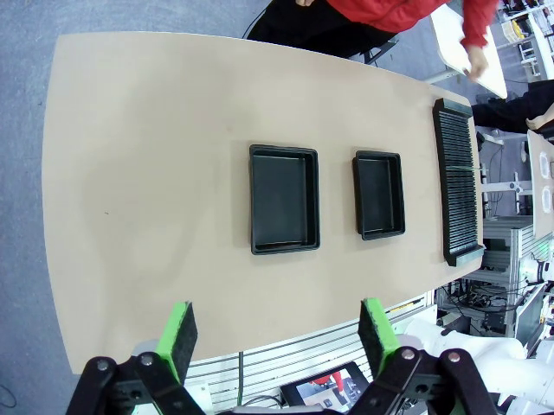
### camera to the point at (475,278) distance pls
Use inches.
65.5 inches

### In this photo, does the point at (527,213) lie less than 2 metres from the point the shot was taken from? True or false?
false

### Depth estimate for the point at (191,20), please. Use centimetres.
132.7 centimetres

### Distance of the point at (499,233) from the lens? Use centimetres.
164.6 centimetres

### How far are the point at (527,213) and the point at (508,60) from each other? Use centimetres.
208.9 centimetres

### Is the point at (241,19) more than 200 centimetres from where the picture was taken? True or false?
false

